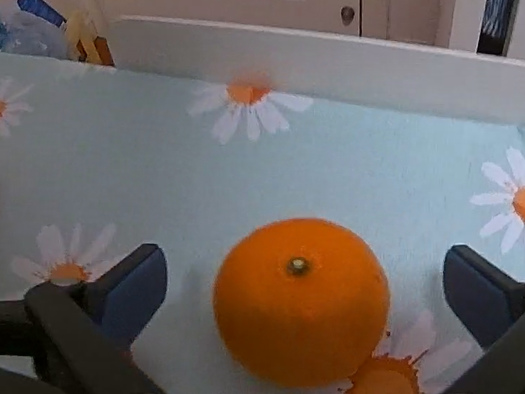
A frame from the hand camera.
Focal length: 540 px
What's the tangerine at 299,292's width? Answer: 56 mm
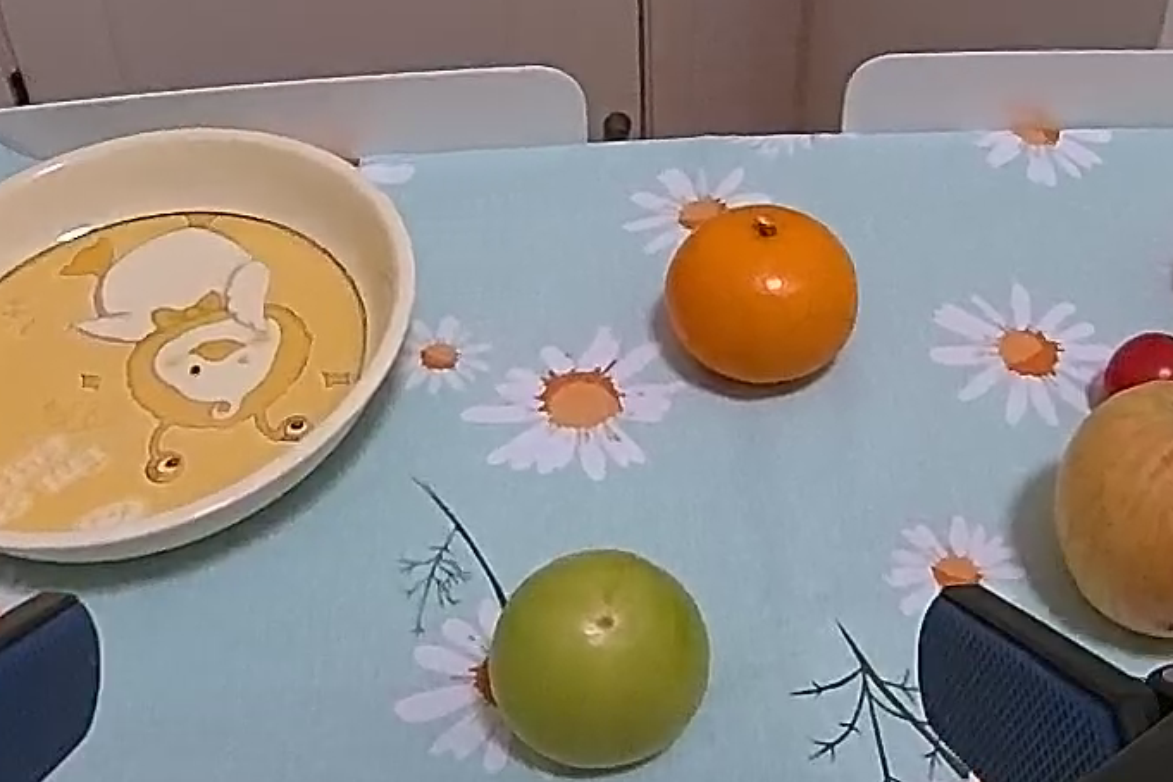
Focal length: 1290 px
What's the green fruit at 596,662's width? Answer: 52 mm
